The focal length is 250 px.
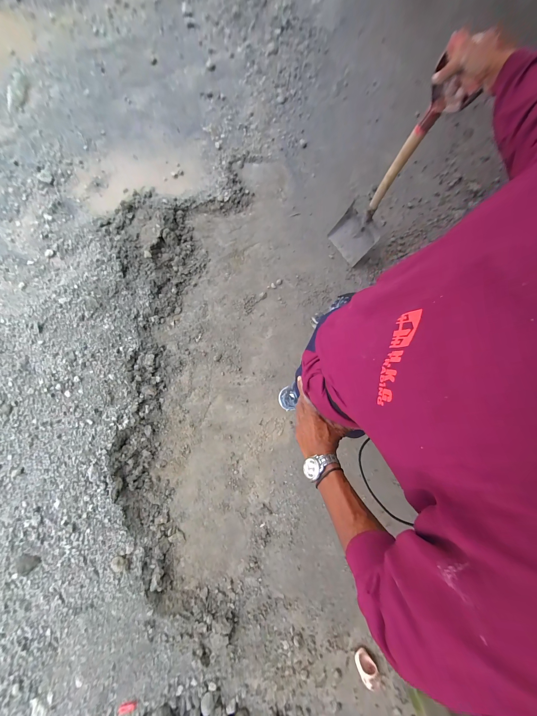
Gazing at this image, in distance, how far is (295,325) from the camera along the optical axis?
1470mm

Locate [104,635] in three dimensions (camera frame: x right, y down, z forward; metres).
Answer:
(-0.784, 1.327, 1.192)

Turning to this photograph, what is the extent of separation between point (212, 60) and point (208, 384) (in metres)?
2.380

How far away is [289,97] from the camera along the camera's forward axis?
1.828 metres

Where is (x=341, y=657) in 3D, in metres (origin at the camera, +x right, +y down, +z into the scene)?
(0.353, 1.459, 1.211)

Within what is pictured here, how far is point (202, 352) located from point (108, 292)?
0.617 m

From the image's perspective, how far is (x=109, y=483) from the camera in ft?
4.247

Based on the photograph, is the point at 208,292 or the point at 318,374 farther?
the point at 208,292

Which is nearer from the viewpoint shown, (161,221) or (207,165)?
(161,221)

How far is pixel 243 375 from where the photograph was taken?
1.433 metres

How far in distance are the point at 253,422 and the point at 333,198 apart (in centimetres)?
154.7

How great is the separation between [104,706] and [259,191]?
2893 mm

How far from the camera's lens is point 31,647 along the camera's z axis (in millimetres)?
1218

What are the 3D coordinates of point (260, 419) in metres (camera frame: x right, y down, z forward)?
(-0.047, 0.342, 1.384)

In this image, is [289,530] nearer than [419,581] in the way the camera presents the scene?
No

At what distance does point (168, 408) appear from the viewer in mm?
1425

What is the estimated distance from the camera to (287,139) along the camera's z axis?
5.794 feet

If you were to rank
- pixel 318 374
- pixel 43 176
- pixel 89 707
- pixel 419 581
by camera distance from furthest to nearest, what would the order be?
pixel 43 176, pixel 89 707, pixel 318 374, pixel 419 581

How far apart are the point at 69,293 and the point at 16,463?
934mm

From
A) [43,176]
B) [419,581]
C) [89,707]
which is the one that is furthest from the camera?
[43,176]

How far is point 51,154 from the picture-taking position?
5.575 ft

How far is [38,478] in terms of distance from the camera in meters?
1.284

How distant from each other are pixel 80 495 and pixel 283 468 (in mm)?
1050
